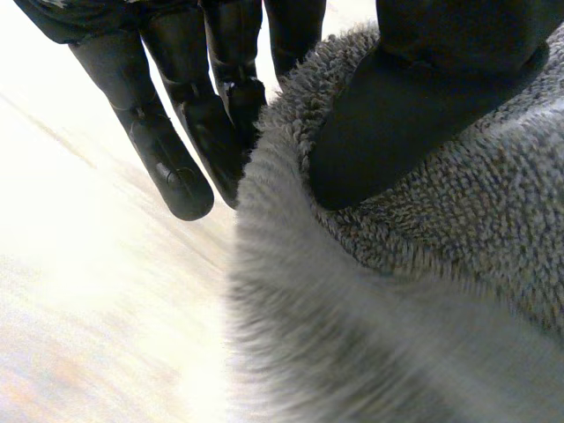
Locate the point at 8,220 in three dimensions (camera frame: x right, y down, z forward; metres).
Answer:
(-0.418, 0.010, 0.522)

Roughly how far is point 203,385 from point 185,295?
0.135m

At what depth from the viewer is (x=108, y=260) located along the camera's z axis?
536mm

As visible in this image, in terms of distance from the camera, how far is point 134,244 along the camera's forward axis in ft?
1.818

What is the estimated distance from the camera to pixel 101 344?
0.494 m

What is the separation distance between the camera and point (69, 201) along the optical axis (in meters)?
0.554

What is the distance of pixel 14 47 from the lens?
2.081ft

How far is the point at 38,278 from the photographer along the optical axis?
0.504 m

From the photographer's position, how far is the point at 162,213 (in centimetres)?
58.3

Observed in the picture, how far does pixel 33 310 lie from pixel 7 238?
4.68 inches

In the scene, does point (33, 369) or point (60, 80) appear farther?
point (60, 80)

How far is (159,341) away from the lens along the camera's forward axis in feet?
1.681

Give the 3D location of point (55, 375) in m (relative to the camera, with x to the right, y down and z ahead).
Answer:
(-0.309, 0.220, 0.467)

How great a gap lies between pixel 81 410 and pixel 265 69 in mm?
696

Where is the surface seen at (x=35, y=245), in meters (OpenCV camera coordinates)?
(-0.374, 0.047, 0.519)

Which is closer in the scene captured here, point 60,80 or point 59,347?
point 59,347

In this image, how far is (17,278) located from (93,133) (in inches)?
10.41

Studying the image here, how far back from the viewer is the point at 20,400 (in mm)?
449

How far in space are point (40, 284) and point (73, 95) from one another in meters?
0.342

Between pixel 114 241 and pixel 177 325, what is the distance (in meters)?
0.167

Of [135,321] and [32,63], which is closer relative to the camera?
[135,321]
